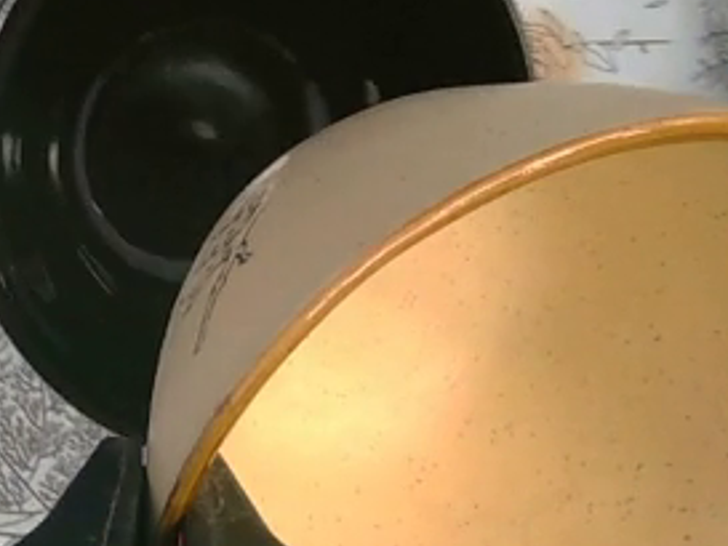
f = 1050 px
Question: Let me know the depth of pixel column 564, row 408.
A) 0.40m
B) 0.19m
Answer: B)

Question: I'd like to know the distance between pixel column 532, row 430 and pixel column 604, row 123.
A) 0.15m
B) 0.09m
Answer: B)

Question: Which is closest to the camera between pixel column 692, row 350 and pixel column 604, row 123?
A) pixel column 604, row 123
B) pixel column 692, row 350
Answer: A)

Question: Which of these two is further from the camera: pixel column 561, row 227, pixel column 329, row 227?
A) pixel column 561, row 227
B) pixel column 329, row 227
Answer: A)

Question: If I'm looking through this camera, how far away is pixel column 542, row 326?
A) 0.11m
B) 0.32m
C) 0.19m
Answer: C)

Question: In this picture, how far from the camera is pixel column 532, row 430?
A) 0.20m
B) 0.13m
C) 0.09m
Answer: A)

